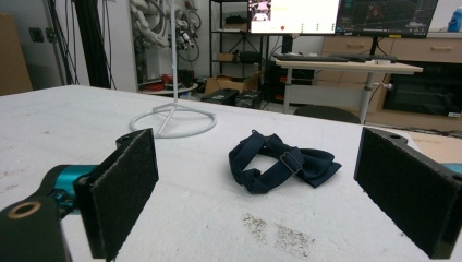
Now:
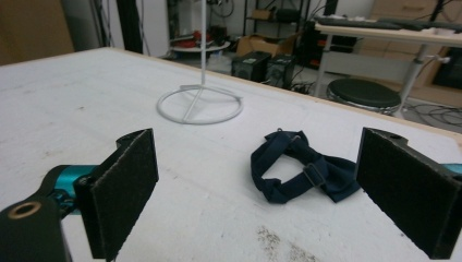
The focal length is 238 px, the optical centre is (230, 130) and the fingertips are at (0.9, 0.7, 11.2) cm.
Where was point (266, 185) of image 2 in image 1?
[246, 175]
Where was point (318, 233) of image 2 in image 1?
[302, 213]
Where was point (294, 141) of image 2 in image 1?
[269, 140]
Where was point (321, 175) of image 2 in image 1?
[298, 162]
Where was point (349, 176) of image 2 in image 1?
[324, 163]
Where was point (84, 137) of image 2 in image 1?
[50, 156]
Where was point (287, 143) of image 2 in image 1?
[262, 141]
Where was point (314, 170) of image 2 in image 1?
[290, 158]
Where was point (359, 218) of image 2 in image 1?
[338, 198]
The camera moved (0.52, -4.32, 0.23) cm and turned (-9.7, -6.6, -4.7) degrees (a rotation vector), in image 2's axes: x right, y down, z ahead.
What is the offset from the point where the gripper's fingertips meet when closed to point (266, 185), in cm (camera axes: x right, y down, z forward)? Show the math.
Same point in image 1: (246, 175)
Lens distortion: small
Without the rotation = (246, 175) rotated by (9.7, 6.6, 4.7) degrees = (271, 137)
Shift in y = 137 − 185 = -48 px
Pixels from centre = 137 − 130 = 7 px
Depth = (focal length × move down − pixels from centre × move ahead) ÷ shift = (238 × (-4.32) − 7 × 0.23) ÷ (-48) = (-1028.16 − 1.61) ÷ (-48) = -1029.77 ÷ (-48) = 21.5 cm
Right of the camera = (x − centre x) × depth ÷ focal length = (266 − 230) × 21.5 ÷ 238 = 3.3 cm
Down from the camera = (y − centre y) × depth ÷ focal length = (185 − 130) × 21.5 ÷ 238 = 5.0 cm
Offset = (right, down, depth) − fingertips = (3.3, 5.0, 21.5) − (0.9, 0.7, 11.2) = (2.4, 4.3, 10.3) cm
Is that point where the fingertips would close? no
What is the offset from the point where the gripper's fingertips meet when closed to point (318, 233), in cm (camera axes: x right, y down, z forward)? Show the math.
Same point in image 1: (302, 213)
Lens distortion: small
Without the rotation = (302, 213) rotated by (9.7, 6.6, 4.7) degrees = (324, 179)
Shift in y = 179 − 233 = -54 px
Pixels from centre = 179 − 130 = 49 px
Depth = (focal length × move down − pixels from centre × move ahead) ÷ shift = (238 × (-4.32) − 49 × 0.23) ÷ (-54) = (-1028.16 − 11.27) ÷ (-54) = -1039.43 ÷ (-54) = 19.2 cm
Right of the camera = (x − centre x) × depth ÷ focal length = (318 − 230) × 19.2 ÷ 238 = 7.1 cm
Down from the camera = (y − centre y) × depth ÷ focal length = (233 − 130) × 19.2 ÷ 238 = 8.3 cm
Offset = (right, down, depth) − fingertips = (7.1, 8.3, 19.2) − (0.9, 0.7, 11.2) = (6.2, 7.6, 8.0) cm
Is that point where the fingertips would close? no
